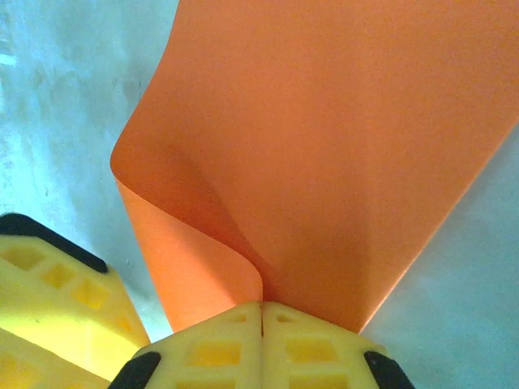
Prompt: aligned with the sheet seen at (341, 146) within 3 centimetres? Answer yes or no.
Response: No

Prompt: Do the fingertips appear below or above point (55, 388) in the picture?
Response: Above

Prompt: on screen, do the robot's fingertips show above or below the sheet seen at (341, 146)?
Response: Below

